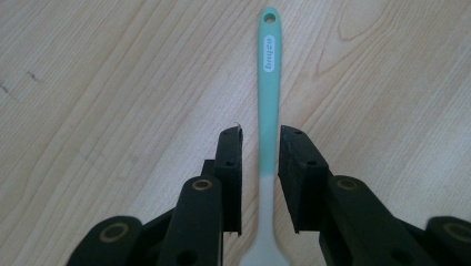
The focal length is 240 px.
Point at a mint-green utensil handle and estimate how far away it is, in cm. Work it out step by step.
Location: (270, 24)
Opposite edges: (258, 91), (278, 91)
Size in the image = 278 − 258 = 20 px
True size ≈ 1.3 cm
Distance from the camera = focal length × true size / size in the image = 240 × 1.3 / 20 = 15.6 cm
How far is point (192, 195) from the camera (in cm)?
6.8
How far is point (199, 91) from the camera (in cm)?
16.2
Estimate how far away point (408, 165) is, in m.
0.14
